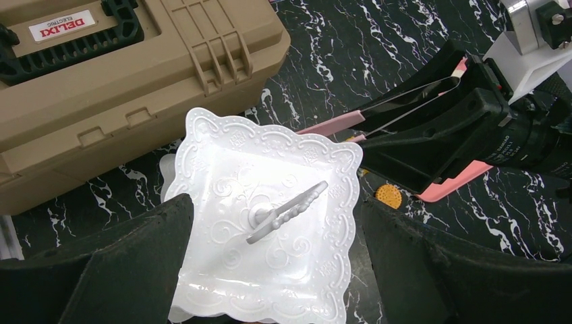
How far do I need to slide sideways to line up with the top plate near (247, 165) (metres)? Format: JSON Positive means right.
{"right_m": -0.024}

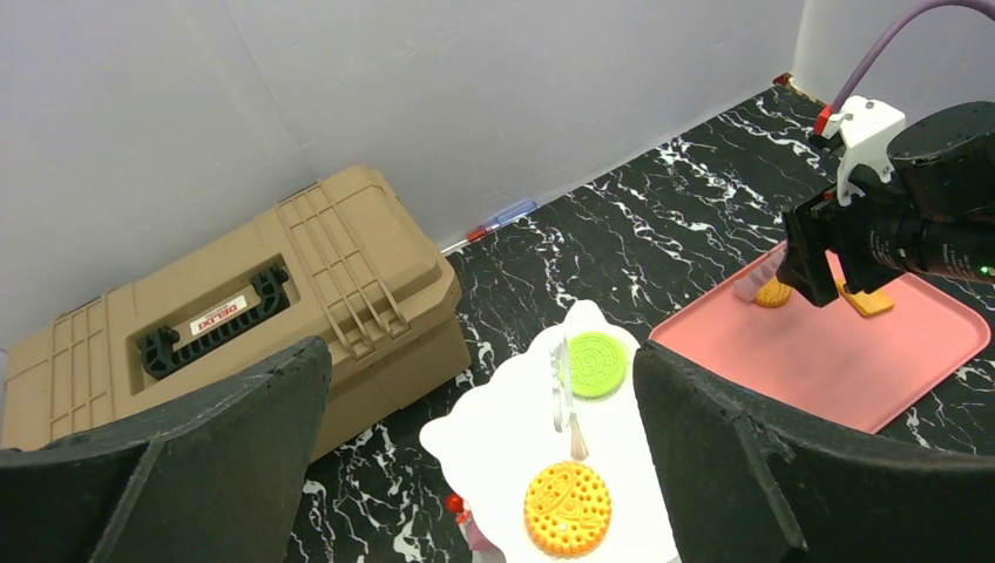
How far do I need to slide sideways to line up with the round green pastry near (598, 354) (metres)? Format: JSON Count right as positive.
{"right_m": 0.073}

